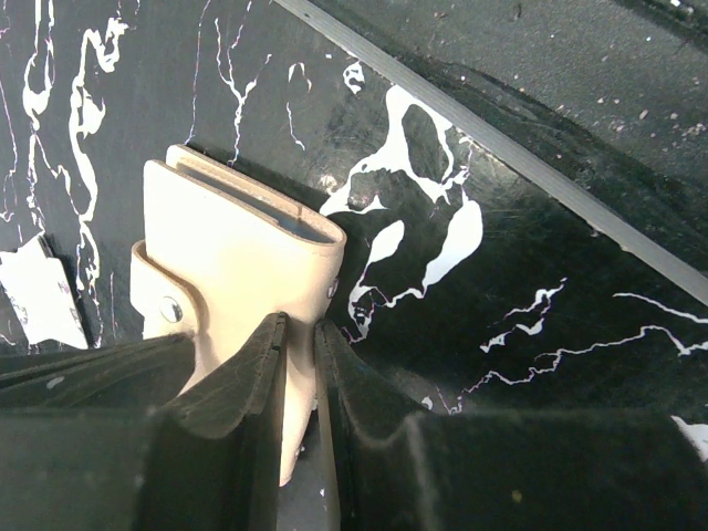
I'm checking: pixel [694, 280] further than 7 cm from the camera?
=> yes
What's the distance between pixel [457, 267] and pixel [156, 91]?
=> My estimate is 11.8 cm.
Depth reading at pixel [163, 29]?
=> Roughly 14.8 cm from the viewpoint.
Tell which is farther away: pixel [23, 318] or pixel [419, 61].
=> That would be pixel [23, 318].
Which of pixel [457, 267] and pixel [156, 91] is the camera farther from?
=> That's pixel [156, 91].
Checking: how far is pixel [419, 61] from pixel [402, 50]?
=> I get 0.6 cm.
